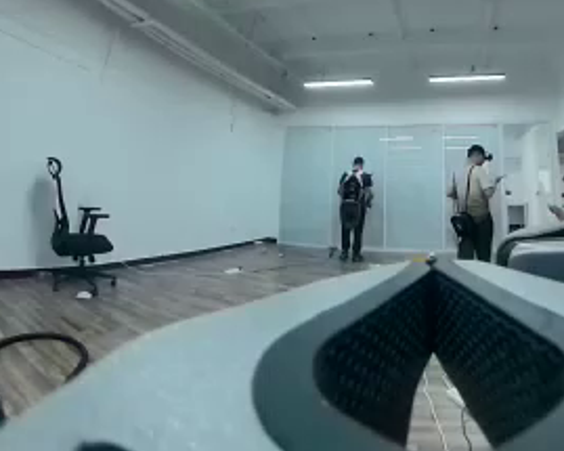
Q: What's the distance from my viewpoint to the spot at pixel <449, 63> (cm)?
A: 470.1 centimetres.
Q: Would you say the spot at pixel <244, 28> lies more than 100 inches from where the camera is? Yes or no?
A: Yes.
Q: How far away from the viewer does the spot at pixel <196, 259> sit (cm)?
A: 510.9 centimetres.
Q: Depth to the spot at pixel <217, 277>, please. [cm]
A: 418.8 centimetres.
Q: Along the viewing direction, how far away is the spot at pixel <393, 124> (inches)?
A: 218.4 inches.
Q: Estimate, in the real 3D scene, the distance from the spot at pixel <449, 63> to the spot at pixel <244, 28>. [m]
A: 3.732 metres.
